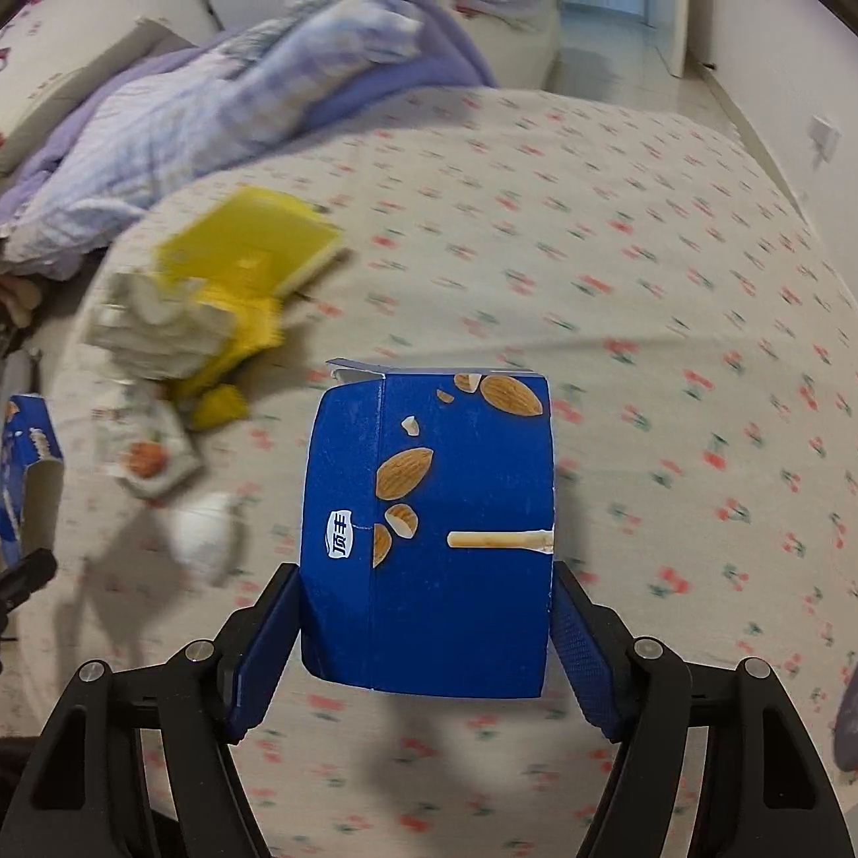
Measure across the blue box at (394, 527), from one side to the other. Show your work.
Actual span ≈ 7.0 cm
Opposite edges: (303, 522), (552, 537)
Span in pixels = √((552 - 303)² + (537 - 522)²) = 249 px
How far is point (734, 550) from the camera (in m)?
0.14
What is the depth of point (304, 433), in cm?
19.7
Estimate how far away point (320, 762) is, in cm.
14.5
